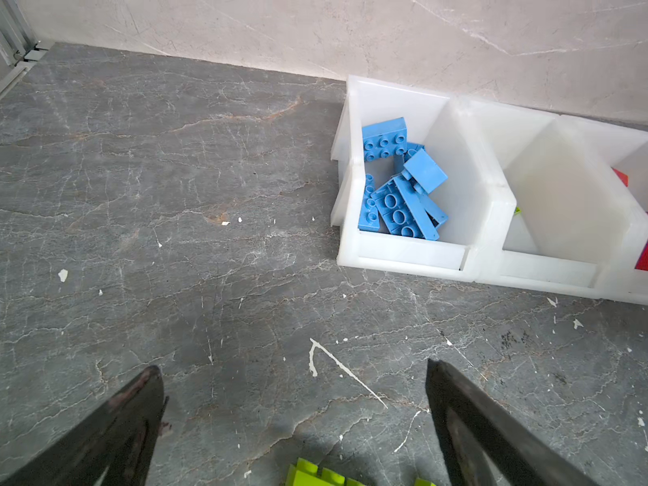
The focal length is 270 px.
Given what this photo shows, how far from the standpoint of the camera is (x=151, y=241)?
0.227 m

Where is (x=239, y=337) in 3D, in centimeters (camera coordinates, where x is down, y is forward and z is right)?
(6.7, 20.6, -6.6)

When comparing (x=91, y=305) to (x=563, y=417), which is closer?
(x=91, y=305)

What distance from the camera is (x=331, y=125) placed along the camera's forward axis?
359 mm

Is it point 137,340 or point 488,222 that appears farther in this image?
point 488,222

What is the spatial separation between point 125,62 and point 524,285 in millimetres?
525

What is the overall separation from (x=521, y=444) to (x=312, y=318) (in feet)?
0.554

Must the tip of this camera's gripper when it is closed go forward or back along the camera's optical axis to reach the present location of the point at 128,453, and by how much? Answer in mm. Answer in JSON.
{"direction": "back", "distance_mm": 19}

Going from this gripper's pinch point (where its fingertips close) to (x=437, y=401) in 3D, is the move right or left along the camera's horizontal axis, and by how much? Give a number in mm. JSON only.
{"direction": "right", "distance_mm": 47}

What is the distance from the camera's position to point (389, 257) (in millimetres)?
229

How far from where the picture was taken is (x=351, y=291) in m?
0.246

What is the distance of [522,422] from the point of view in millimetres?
225

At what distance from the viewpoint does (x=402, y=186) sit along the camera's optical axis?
24.8cm

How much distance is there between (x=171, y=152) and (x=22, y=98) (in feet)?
0.616

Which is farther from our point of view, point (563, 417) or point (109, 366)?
point (563, 417)

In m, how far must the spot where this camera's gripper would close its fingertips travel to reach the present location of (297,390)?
0.115

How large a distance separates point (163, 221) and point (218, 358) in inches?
5.02

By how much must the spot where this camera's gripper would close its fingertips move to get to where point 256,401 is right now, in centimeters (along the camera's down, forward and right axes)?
(5.5, 9.3, -3.8)

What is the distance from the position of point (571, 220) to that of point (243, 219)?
317mm

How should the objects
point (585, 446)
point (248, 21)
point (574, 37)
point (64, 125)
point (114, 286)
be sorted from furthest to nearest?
point (574, 37), point (248, 21), point (64, 125), point (585, 446), point (114, 286)

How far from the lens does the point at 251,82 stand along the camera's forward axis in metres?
0.371

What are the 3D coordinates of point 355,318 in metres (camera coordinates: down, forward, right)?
(0.058, 0.235, 0.025)

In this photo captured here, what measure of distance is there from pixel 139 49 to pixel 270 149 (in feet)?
0.955

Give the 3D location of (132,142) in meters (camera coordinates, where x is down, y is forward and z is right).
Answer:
(-0.103, 0.276, -0.210)

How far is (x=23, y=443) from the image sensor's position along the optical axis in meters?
0.150

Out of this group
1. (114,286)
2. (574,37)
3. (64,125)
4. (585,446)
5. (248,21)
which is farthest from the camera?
(574,37)

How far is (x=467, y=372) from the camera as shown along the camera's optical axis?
0.234 metres
